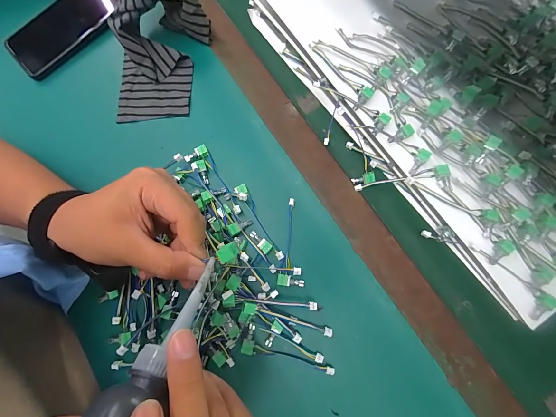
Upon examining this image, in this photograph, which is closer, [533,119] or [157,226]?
[157,226]

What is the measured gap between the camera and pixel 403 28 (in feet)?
1.073

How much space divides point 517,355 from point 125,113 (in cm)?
52.4

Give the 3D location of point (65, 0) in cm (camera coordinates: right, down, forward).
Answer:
(-29.8, -29.1, 39.1)

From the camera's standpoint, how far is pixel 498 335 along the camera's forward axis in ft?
1.003

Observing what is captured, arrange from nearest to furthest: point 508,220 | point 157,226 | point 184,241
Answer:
point 184,241 < point 157,226 < point 508,220

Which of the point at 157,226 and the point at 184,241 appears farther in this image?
the point at 157,226

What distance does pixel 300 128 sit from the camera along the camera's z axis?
1.129ft

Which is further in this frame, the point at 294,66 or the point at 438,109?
the point at 294,66

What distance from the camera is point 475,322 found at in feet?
1.017

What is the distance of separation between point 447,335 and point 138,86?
1.510ft

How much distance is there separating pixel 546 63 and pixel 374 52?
0.608 feet

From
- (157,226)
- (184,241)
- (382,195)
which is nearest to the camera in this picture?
(184,241)

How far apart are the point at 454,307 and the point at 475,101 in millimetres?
224

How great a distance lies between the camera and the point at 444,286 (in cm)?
32.1

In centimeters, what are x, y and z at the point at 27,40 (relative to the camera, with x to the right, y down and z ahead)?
(-33.8, -22.7, 37.5)

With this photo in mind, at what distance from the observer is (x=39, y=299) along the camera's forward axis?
12.31 inches

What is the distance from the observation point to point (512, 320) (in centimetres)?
30.8

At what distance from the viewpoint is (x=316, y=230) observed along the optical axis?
0.317m

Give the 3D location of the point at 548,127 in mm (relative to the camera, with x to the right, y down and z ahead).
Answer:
(283, -85, 300)

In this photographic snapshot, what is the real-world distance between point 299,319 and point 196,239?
14.8 cm

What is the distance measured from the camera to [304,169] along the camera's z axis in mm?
333

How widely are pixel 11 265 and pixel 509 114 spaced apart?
47.6 cm
